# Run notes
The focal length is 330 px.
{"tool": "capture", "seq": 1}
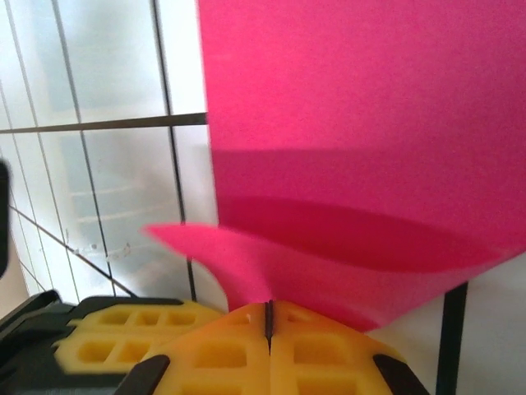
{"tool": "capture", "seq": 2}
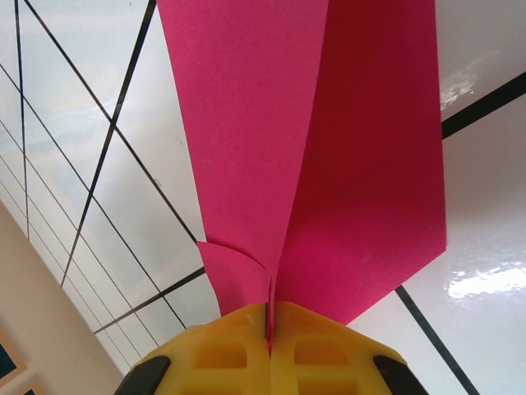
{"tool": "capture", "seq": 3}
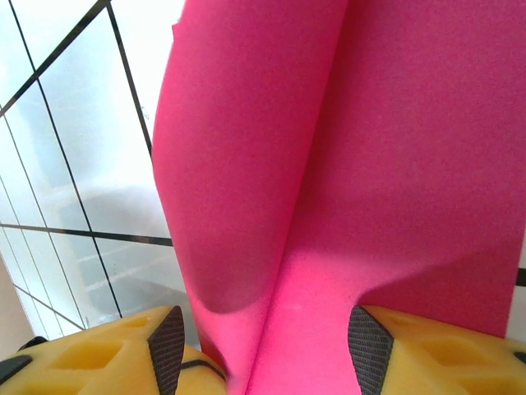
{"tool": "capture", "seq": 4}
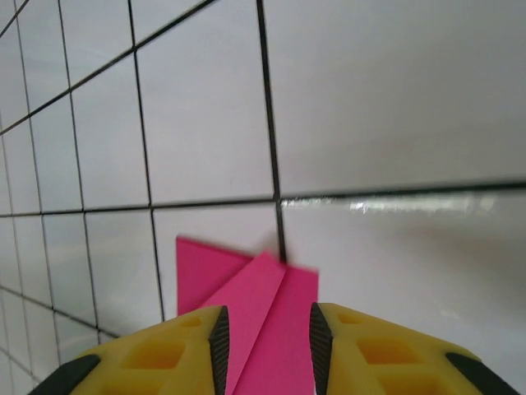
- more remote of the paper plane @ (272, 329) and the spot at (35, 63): The spot at (35, 63)
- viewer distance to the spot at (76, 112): 26.0 cm
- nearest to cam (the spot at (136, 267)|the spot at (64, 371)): The spot at (64, 371)
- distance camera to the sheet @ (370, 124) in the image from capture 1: 7.0 cm
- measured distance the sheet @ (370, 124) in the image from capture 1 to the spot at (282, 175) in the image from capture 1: 2.8 cm
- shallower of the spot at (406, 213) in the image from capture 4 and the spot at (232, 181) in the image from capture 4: The spot at (406, 213) in the image from capture 4
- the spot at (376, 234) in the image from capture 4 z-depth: 11.9 cm
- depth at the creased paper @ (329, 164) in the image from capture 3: 8.3 cm
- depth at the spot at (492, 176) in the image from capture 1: 5.7 cm
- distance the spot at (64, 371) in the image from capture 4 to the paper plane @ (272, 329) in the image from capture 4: 10.6 cm
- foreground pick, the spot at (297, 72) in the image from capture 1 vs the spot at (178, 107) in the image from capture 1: The spot at (297, 72) in the image from capture 1
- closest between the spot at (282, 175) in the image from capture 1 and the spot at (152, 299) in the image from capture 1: The spot at (282, 175) in the image from capture 1
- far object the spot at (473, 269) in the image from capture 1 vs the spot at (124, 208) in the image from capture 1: The spot at (124, 208) in the image from capture 1
